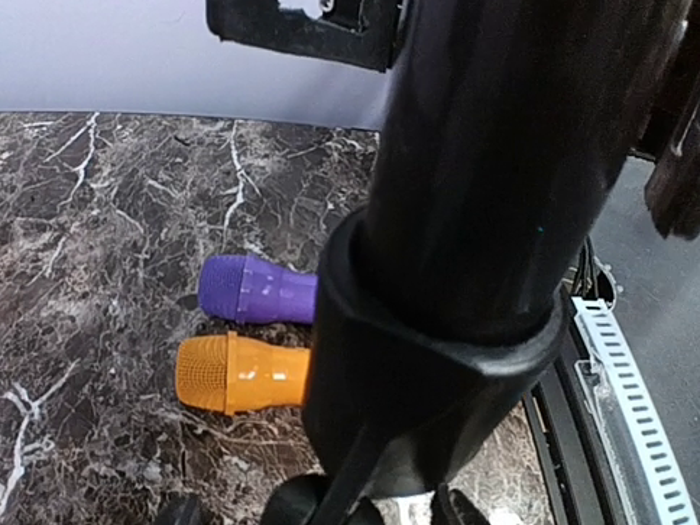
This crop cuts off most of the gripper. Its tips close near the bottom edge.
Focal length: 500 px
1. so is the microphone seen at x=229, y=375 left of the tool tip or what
Yep
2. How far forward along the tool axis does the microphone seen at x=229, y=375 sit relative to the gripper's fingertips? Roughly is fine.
It's 6 in.
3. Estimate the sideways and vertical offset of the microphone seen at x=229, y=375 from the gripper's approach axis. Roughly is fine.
Move 2 in left and 3 in down.
